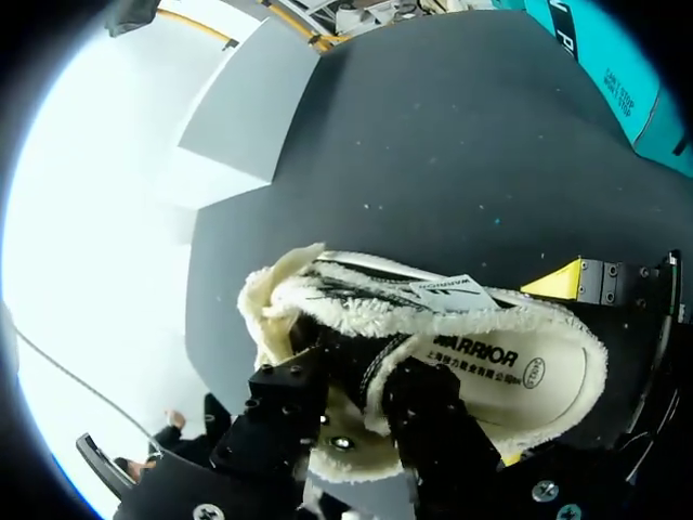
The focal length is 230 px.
| point x=275, y=273 z-depth (centimetres) | 12.9 |
| point x=334, y=233 depth from viewpoint (centimetres) | 20.6 |
| depth to point x=435, y=153 (centimetres) | 15.9 |
| distance between point x=275, y=273 and point x=270, y=265 (centimetres) | 13.6 |
| point-to-point distance point x=417, y=222–point x=435, y=153 (centimetres) | 6.1 |
